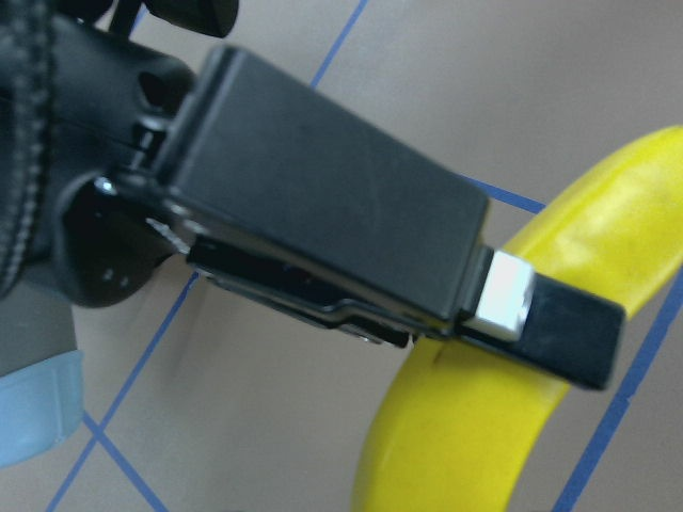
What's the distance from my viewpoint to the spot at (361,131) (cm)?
9.7 centimeters

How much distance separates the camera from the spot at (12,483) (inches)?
21.9 inches

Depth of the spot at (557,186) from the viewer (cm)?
39.7 centimeters

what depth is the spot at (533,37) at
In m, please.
0.453 meters

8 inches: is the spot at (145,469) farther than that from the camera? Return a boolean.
True

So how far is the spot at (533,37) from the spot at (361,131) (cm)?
43.3 centimeters

